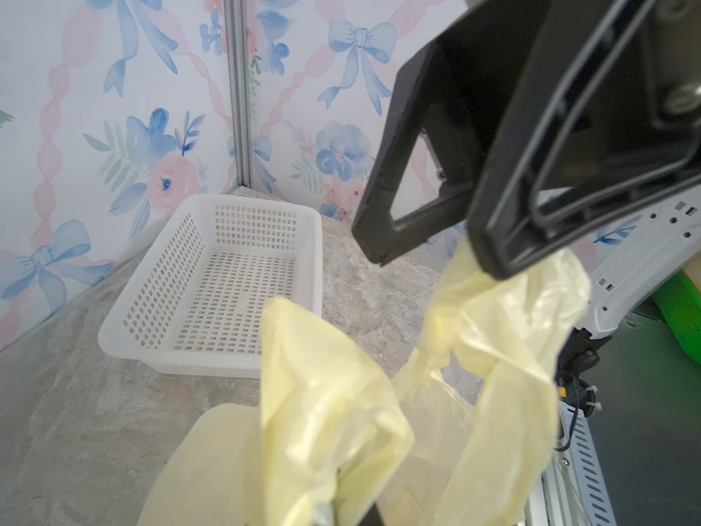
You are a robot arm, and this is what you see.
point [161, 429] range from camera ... 0.364 m
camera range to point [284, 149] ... 0.770 m
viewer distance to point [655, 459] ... 0.467 m
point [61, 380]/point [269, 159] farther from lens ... point [269, 159]
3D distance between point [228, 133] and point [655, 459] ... 1.013 m
